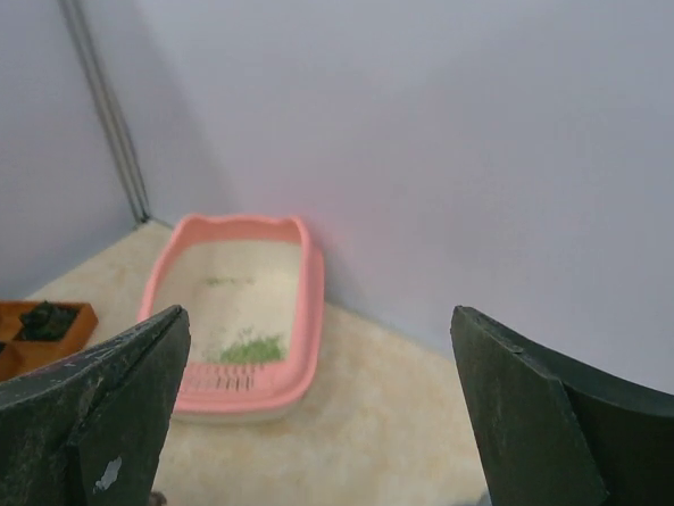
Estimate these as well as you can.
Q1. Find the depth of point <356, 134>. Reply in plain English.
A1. Seen from the camera, point <356, 134> lies at a depth of 63.0cm.

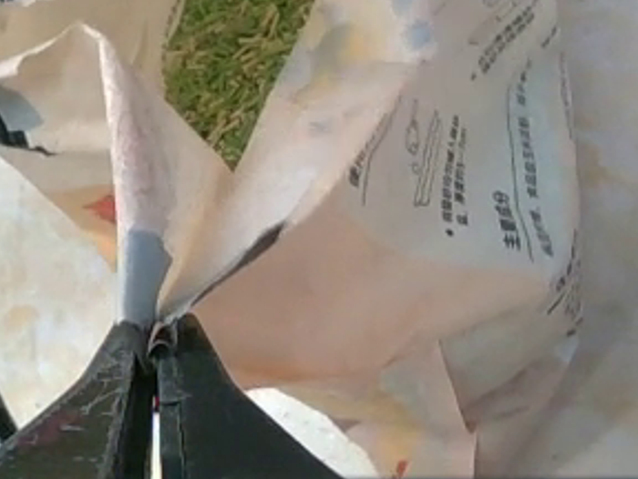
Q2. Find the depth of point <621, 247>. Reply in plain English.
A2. Seen from the camera, point <621, 247> lies at a depth of 31.0cm.

